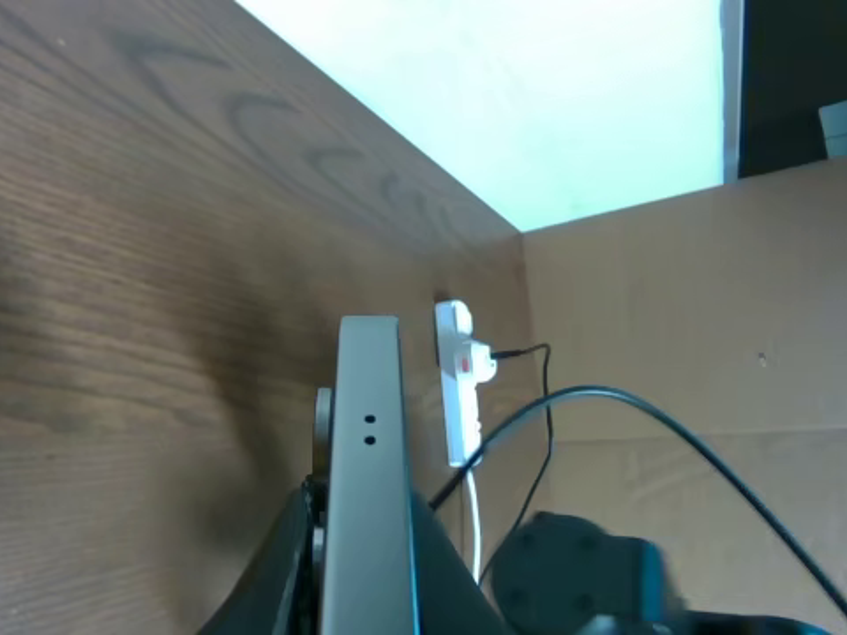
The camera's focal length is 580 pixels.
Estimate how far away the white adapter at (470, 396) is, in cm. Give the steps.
Physical size ≈ 18.4 cm
Edge pixels: (461, 303), (476, 448)
Size in pixels = √((476 - 461)² + (448 - 303)²) = 146 px
Distance from the camera = focal length · physical size / size in pixels = 580 · 18.4 / 146 = 73.1 cm
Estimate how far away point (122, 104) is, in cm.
36.7
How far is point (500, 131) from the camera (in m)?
0.749
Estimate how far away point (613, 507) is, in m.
1.013
